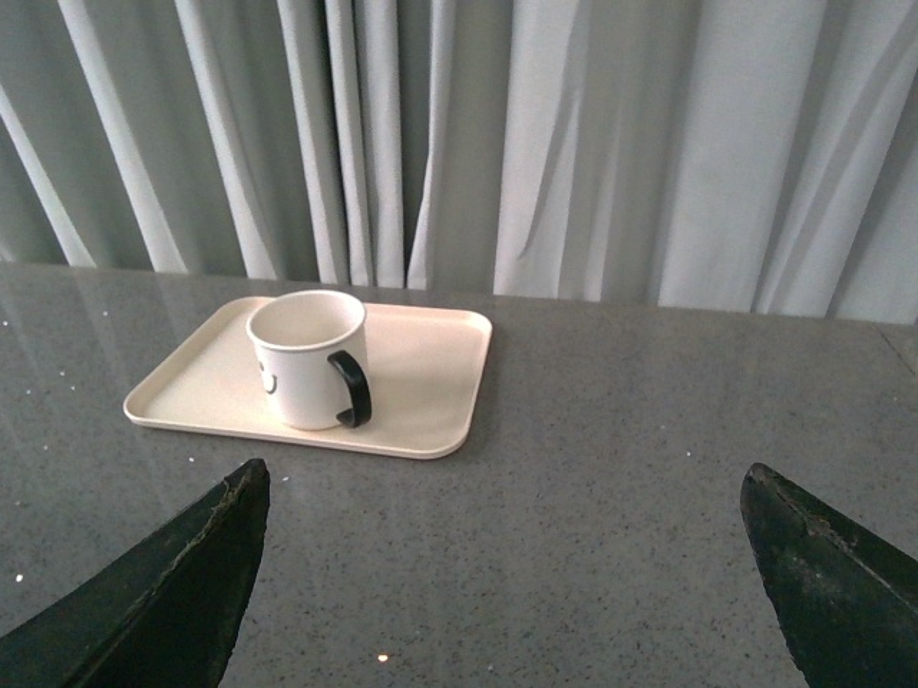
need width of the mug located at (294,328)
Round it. 0.08 m
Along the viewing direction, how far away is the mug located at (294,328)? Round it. 0.51 m
